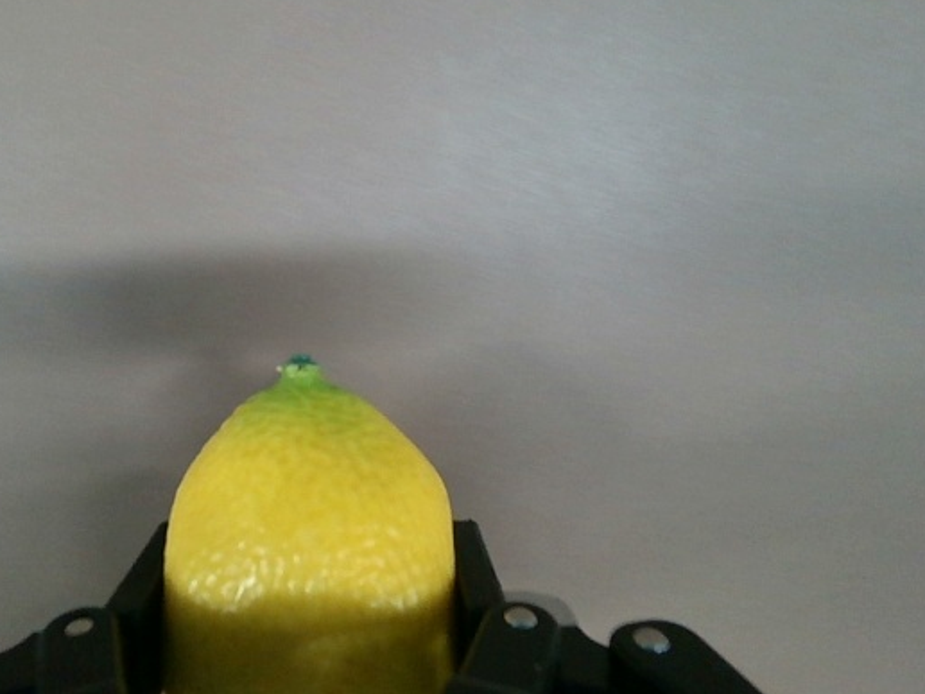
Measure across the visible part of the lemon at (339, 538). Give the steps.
Actual span ~ 5.1 cm
Edge pixels: (167, 538), (450, 538)
Span in the image = 450 - 167 = 283 px
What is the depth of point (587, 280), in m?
0.21
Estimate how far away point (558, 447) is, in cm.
21.3
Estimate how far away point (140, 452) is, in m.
0.22
